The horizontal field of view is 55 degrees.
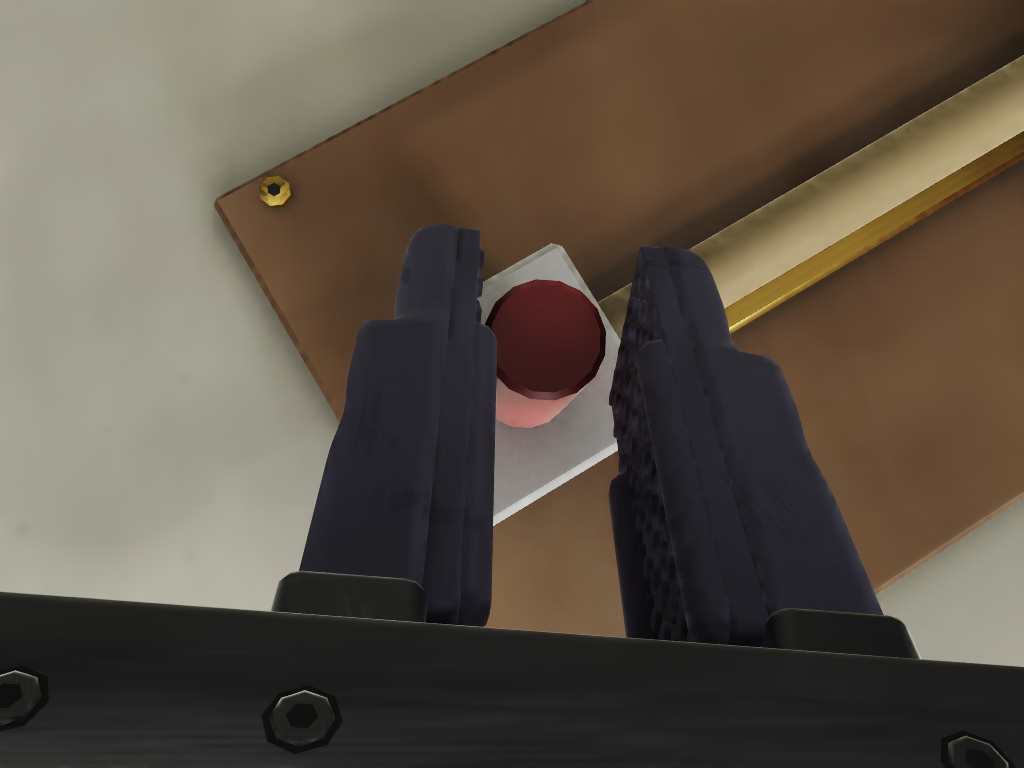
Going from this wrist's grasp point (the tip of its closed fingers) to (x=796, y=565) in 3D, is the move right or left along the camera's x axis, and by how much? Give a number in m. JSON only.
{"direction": "right", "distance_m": 0.020}

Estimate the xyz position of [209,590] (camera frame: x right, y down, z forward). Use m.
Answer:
(-0.074, 0.051, 0.240)

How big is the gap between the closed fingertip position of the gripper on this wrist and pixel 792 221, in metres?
0.07

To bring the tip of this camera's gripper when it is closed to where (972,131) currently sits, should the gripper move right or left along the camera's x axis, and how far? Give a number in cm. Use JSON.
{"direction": "right", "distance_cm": 8.8}

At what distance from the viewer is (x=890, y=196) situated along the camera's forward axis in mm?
198

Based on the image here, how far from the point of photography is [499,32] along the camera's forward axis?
0.875 ft

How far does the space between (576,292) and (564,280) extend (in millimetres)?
42

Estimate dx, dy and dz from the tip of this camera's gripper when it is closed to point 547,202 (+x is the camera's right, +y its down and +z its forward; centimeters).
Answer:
(0.3, -3.6, 9.7)

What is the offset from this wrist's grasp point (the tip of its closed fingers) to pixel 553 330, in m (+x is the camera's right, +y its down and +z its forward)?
(0.000, 0.003, -0.013)

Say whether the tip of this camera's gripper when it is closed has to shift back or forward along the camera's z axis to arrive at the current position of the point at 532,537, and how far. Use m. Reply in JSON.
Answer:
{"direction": "forward", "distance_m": 0.084}

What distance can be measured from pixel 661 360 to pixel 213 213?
0.558 ft

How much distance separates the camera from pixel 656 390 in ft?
0.38

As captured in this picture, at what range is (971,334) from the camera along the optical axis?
0.829ft

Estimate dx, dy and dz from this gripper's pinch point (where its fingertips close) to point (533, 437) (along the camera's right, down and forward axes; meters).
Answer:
(-0.002, 0.020, 0.025)

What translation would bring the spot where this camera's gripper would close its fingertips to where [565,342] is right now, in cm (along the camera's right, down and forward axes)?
(0.2, 0.5, -1.3)

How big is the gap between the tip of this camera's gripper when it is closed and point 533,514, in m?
0.10

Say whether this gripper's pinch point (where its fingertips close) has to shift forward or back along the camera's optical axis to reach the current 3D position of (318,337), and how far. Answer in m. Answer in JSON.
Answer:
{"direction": "forward", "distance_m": 0.088}

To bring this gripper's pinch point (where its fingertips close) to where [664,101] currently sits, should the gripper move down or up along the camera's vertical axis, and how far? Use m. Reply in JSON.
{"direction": "up", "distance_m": 0.064}

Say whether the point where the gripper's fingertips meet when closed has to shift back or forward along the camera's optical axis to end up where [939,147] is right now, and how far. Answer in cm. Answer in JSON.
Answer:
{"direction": "forward", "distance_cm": 4.5}

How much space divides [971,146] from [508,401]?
11.9 cm
